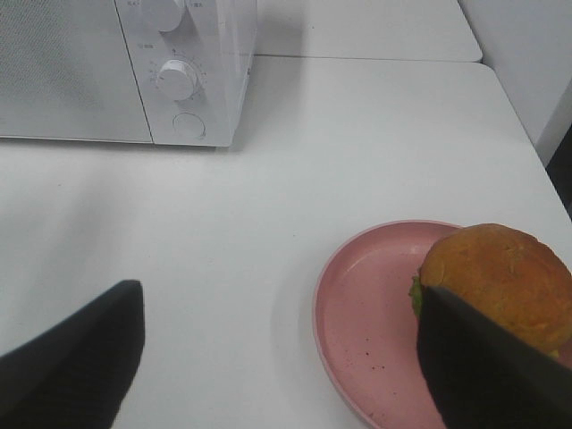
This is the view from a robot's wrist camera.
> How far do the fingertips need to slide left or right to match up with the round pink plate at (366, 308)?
right by 74 mm
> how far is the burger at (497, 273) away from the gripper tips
about 224 mm
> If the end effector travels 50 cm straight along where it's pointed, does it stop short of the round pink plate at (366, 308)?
nope
